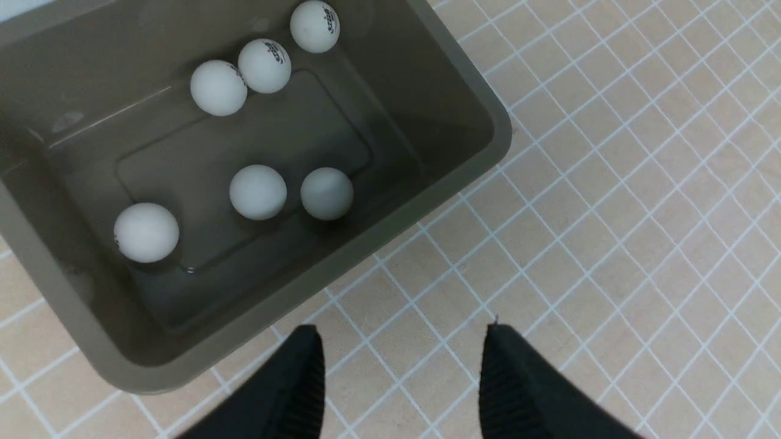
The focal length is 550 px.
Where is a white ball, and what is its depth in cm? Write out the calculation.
Location: (144, 226)
Edge pixels: (146, 203), (146, 262)
Span in pixels = 262 - 203 = 59 px
Actual span ≈ 4.0 cm
Distance = focal length · actual span / span in pixels = 550 · 4.0 / 59 = 37.3 cm
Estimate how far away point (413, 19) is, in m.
0.41
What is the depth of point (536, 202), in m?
0.49
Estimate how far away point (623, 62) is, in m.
0.56
